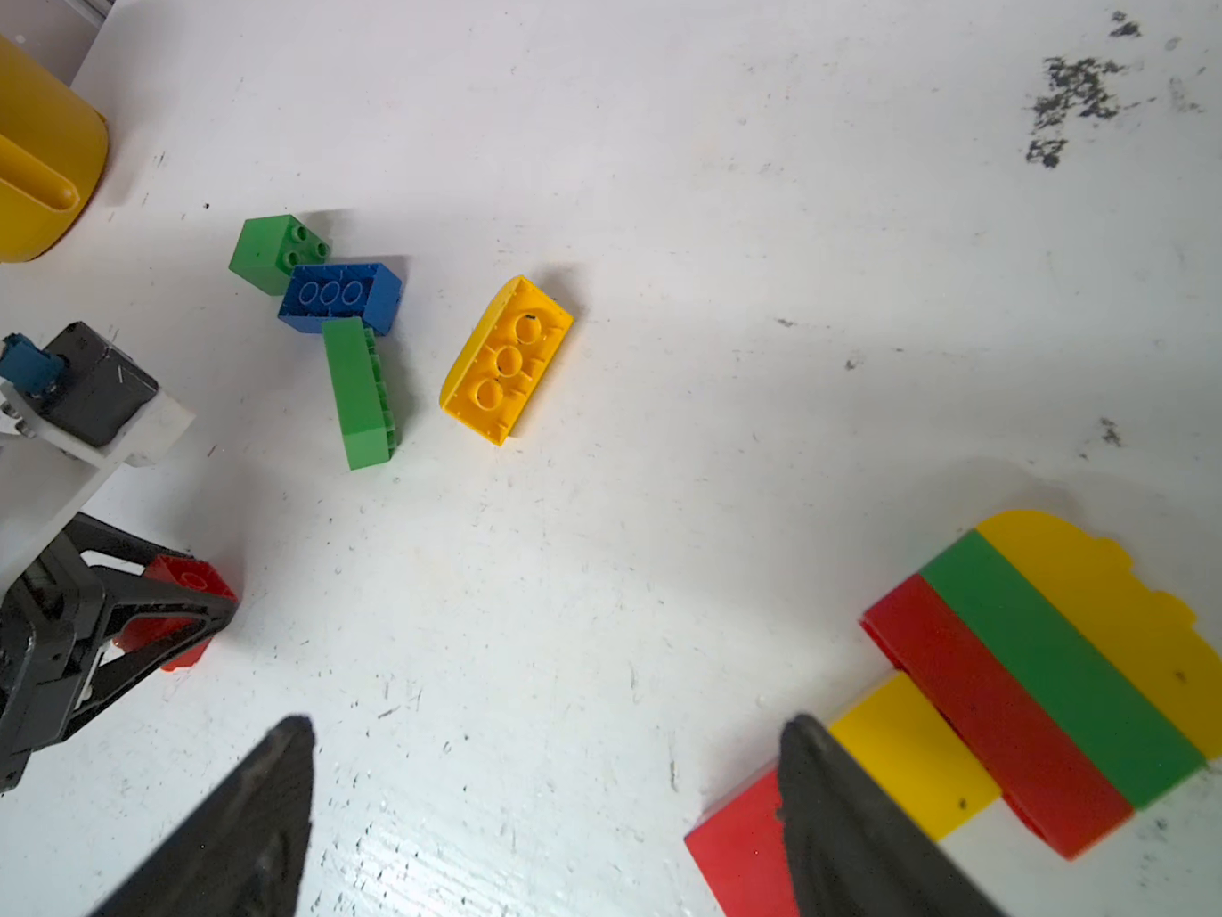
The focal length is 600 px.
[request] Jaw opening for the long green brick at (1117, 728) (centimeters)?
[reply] The long green brick at (1117, 728): about 1.9 cm.
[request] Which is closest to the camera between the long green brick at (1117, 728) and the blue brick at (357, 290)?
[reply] The long green brick is closer.
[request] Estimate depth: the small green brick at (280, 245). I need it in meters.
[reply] 0.342 m.
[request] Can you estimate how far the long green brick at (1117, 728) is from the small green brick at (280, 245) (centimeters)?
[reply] 38.3 cm or so.
